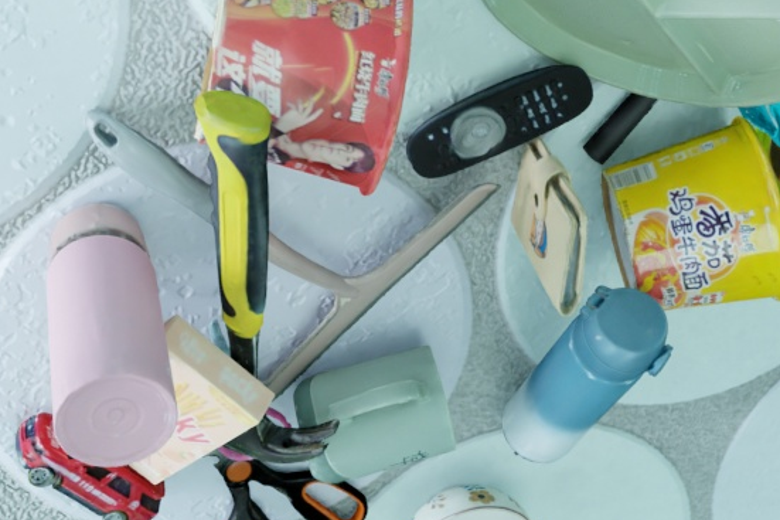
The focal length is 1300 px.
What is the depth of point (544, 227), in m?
0.886
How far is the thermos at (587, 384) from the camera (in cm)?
95.2
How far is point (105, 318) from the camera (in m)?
0.752
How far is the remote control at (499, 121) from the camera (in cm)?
89.6
